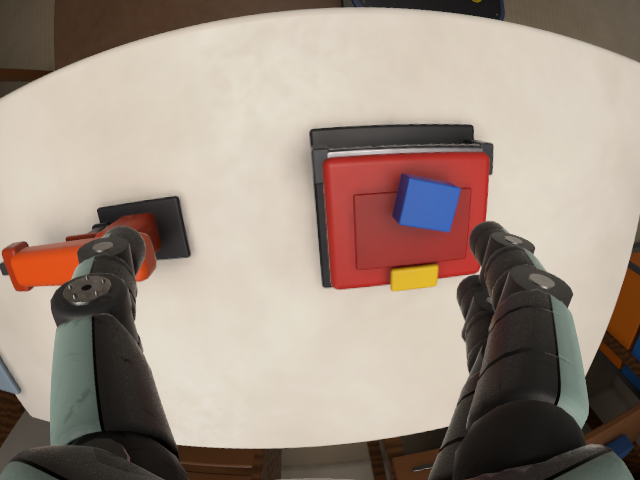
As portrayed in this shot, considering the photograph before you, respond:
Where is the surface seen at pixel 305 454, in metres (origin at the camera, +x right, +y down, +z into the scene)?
(-0.091, 1.349, 1.765)

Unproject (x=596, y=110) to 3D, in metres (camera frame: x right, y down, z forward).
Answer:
(0.464, -0.217, 0.384)

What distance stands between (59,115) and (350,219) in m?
0.448

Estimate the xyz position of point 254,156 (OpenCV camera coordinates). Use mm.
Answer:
(-82, -105, 400)

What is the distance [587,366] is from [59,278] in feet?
3.582

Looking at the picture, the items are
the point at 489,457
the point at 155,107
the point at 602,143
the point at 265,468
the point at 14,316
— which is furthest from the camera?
the point at 265,468

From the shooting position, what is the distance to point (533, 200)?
0.438 meters

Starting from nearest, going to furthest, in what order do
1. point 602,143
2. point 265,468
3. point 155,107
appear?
point 155,107 → point 602,143 → point 265,468

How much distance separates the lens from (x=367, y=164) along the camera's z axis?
0.338 meters

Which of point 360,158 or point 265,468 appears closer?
point 360,158

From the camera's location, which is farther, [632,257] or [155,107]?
[632,257]

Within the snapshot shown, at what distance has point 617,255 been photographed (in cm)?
48.9

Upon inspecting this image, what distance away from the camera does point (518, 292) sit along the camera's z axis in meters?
0.083

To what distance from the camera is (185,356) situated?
0.512 meters

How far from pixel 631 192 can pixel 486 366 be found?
2.305ft

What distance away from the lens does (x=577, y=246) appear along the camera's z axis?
1.553 feet

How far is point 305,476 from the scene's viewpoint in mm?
1749

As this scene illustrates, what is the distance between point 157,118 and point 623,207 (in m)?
0.818

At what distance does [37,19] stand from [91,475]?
1.730m

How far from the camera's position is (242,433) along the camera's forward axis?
1.953ft

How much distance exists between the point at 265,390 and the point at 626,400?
3.052 m

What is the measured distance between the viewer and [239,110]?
1.238ft
